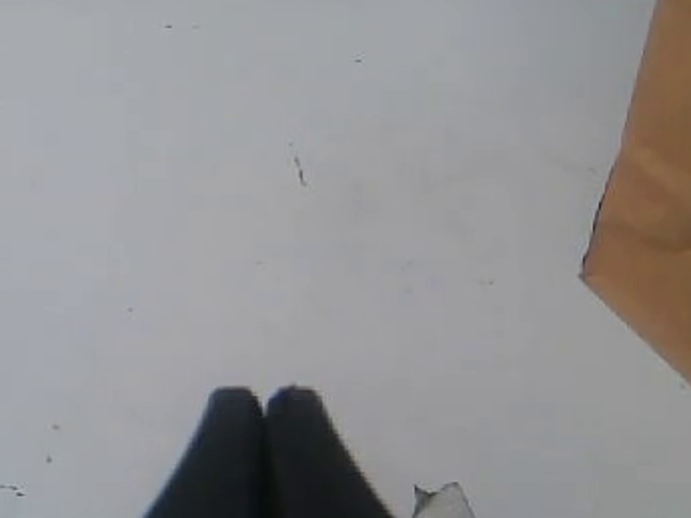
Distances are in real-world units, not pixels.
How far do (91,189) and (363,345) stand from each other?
0.544 feet

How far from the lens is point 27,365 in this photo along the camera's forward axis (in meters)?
0.368

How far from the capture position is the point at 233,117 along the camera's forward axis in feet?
1.760

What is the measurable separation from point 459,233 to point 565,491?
5.90 inches

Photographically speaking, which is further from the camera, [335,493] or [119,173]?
[119,173]

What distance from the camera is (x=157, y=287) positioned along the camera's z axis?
0.412 metres

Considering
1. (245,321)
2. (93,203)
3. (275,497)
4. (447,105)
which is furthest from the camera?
(447,105)

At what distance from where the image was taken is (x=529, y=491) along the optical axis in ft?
1.116

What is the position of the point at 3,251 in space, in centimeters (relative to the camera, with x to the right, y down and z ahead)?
(-15.1, -0.3, 42.5)

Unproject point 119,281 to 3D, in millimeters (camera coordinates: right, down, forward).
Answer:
(-96, 10, 412)

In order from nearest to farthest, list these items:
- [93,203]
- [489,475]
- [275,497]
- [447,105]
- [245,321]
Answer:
[275,497], [489,475], [245,321], [93,203], [447,105]

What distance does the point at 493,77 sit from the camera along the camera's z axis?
59.7 cm

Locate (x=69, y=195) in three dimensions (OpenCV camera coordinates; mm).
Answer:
(-133, -31, 463)

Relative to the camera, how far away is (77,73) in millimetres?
569

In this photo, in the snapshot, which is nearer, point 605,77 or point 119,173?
point 119,173

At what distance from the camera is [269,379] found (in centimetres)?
37.2

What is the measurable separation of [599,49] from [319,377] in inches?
14.22

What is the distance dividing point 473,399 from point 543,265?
0.316 ft

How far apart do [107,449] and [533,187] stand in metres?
0.258

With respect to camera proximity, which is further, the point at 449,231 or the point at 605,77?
the point at 605,77

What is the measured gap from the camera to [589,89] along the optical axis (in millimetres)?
592

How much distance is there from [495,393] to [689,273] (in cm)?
8.2

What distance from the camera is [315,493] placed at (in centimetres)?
9.1
